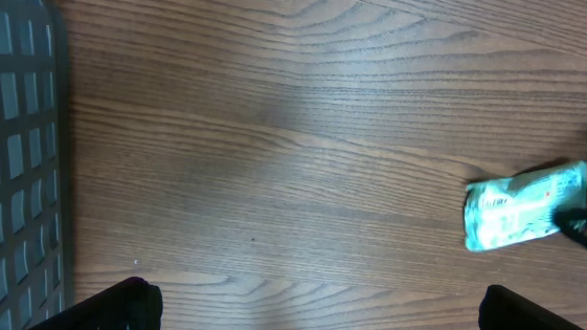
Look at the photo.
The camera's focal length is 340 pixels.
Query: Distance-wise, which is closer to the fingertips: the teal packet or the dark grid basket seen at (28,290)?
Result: the dark grid basket
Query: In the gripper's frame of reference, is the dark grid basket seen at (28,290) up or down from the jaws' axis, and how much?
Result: 10.3 cm down
